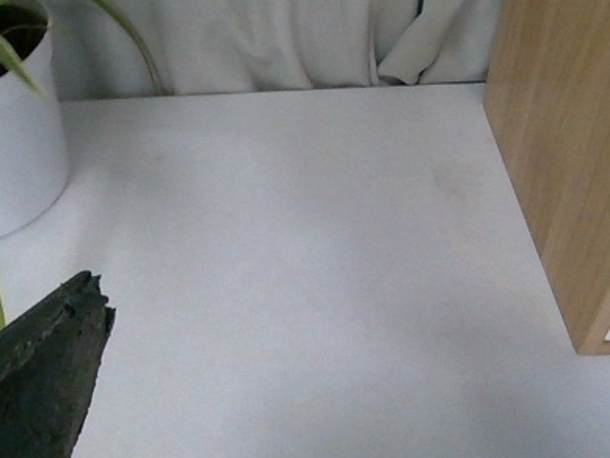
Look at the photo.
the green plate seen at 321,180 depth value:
Not found
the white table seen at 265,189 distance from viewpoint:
19.6 inches
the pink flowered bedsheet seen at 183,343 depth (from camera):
No pink flowered bedsheet in this image
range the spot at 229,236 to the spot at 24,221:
6.1 inches
